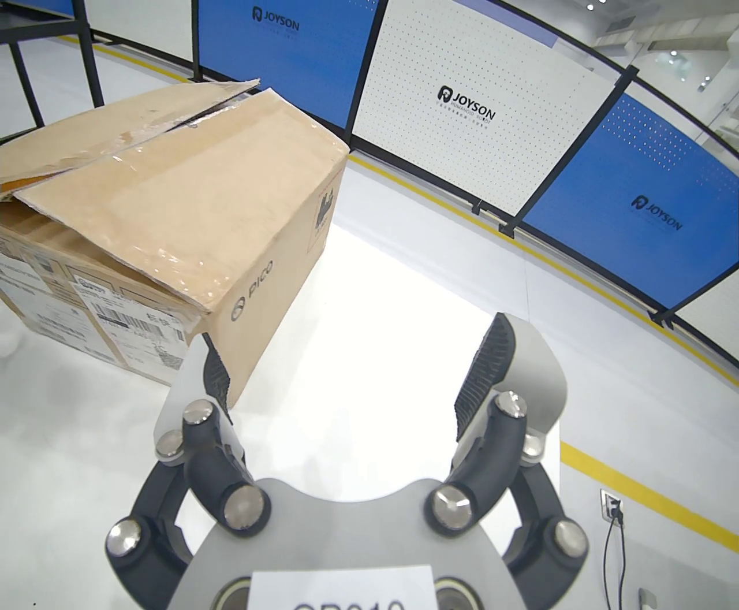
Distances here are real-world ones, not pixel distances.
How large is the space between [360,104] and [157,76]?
1.72 meters

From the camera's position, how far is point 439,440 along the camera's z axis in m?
0.33

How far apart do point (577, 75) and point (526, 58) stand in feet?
1.05

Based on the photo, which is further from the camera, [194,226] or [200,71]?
[200,71]

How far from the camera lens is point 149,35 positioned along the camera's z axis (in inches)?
87.55

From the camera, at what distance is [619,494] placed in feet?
3.58

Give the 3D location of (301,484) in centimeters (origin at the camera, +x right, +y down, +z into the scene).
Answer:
(-5.7, 17.0, 26.2)

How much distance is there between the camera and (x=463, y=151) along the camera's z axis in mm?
2056

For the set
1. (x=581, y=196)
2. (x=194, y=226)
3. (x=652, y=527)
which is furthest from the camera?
(x=581, y=196)

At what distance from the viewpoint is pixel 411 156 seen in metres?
2.22

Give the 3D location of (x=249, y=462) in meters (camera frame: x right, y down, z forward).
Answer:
(-0.106, 0.150, 0.261)

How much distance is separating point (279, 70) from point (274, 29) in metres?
0.27

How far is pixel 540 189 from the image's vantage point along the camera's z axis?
2012 mm

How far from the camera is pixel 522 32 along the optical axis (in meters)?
1.51

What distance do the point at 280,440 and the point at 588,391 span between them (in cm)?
173.2

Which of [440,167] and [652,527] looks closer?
[652,527]

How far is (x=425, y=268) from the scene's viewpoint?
1627mm
